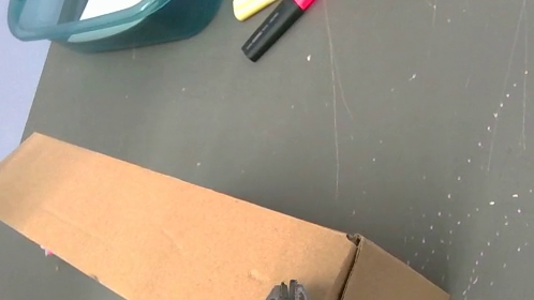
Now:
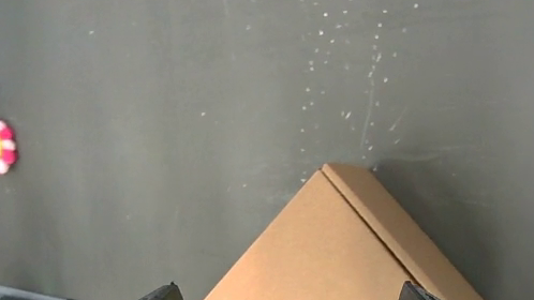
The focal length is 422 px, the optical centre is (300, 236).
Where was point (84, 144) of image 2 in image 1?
hidden
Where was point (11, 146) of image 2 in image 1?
hidden
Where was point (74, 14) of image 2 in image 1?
[187, 144]
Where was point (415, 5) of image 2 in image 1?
[518, 249]
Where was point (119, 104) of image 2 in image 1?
hidden
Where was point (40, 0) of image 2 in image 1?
[159, 122]
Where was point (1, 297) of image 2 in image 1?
out of view
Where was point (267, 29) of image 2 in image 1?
[372, 220]
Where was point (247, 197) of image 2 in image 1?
out of view
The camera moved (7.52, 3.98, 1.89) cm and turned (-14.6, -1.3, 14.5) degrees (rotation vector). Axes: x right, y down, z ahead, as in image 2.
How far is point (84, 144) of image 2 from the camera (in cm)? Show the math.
In image 1: hidden, so can't triangulate
Depth ≈ 44.4 cm
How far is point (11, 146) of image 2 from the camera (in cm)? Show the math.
In image 1: hidden, so can't triangulate
Depth ≈ 50.8 cm
